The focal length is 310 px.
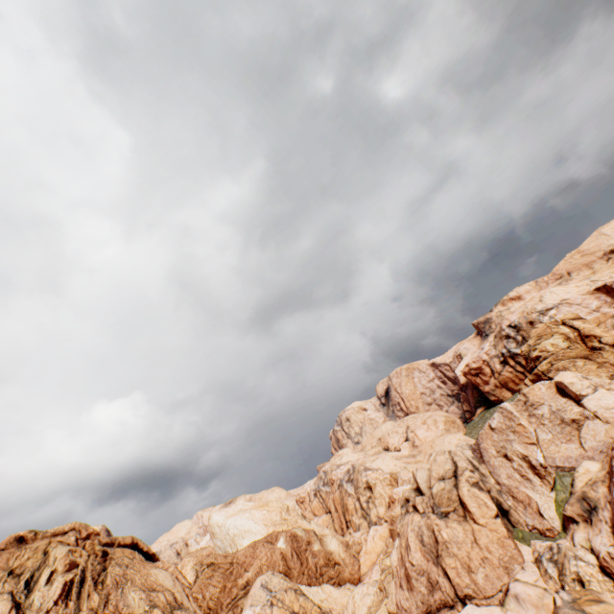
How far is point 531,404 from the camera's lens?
26.4m

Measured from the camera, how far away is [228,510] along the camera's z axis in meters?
60.4

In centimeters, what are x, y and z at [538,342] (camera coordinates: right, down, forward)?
(2199, 341, 2914)

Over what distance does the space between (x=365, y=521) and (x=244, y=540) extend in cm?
2632

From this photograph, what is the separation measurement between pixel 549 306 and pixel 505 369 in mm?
17102

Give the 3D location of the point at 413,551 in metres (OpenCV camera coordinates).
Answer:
(8.48, 19.52, 24.55)

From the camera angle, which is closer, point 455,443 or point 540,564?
point 540,564

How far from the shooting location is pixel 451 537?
77.5ft

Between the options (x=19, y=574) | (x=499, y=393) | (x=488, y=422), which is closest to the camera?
(x=488, y=422)

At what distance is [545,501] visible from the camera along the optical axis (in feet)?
71.1

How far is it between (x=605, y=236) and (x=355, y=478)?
8164cm

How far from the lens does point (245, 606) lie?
37.2 meters

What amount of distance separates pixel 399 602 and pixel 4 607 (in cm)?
3349

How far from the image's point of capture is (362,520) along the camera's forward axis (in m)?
65.1

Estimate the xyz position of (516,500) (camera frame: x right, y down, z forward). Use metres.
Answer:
(15.82, 14.59, 23.17)

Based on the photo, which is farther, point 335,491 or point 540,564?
point 335,491

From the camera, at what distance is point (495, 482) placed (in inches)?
982

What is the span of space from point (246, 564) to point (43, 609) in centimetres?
2324

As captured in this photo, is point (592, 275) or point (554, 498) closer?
point (554, 498)

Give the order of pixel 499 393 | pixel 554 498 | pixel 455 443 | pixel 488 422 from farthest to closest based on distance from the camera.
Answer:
pixel 499 393
pixel 455 443
pixel 488 422
pixel 554 498

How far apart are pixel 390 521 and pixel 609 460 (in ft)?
72.5

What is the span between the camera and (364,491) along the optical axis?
220 ft

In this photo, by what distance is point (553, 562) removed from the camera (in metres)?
18.6
